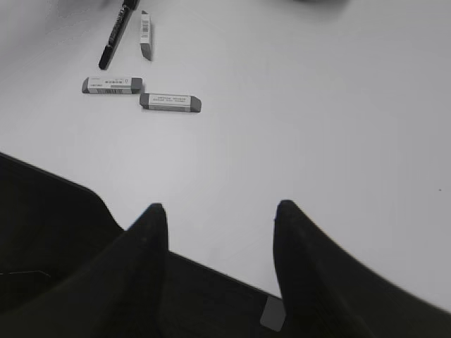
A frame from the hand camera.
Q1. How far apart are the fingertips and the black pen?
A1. 343 millimeters

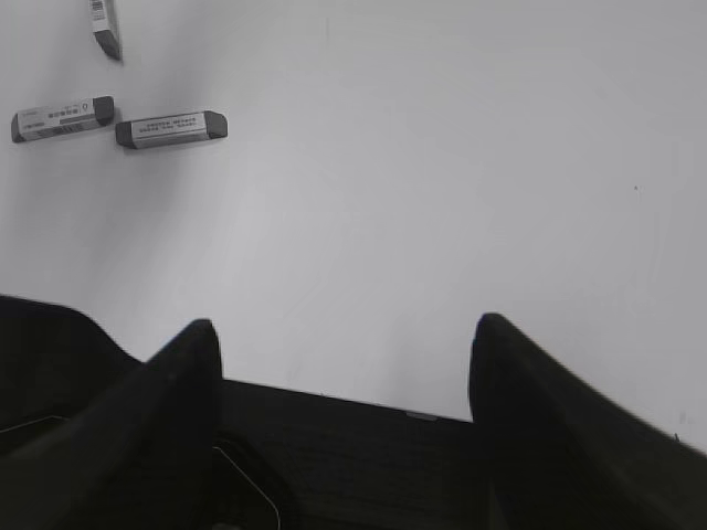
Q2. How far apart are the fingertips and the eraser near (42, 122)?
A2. 297 millimeters

